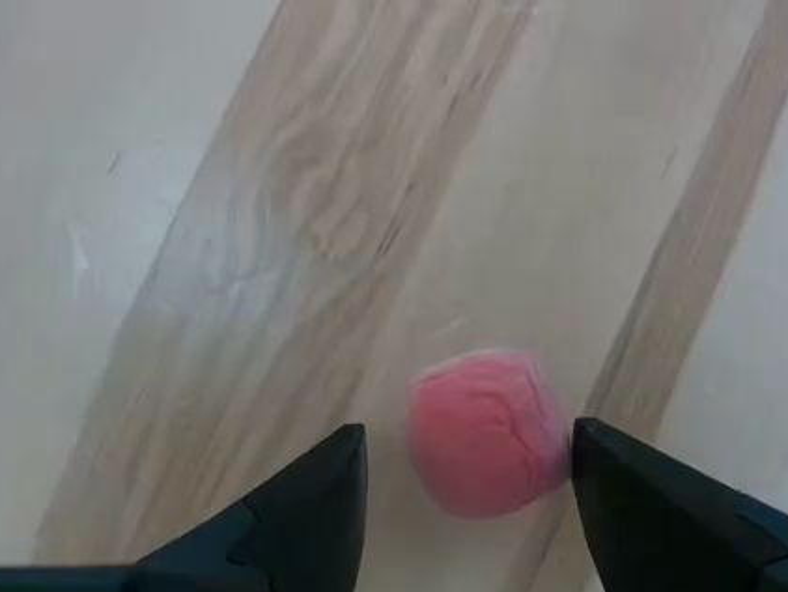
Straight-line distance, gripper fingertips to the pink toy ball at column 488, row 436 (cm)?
0.7
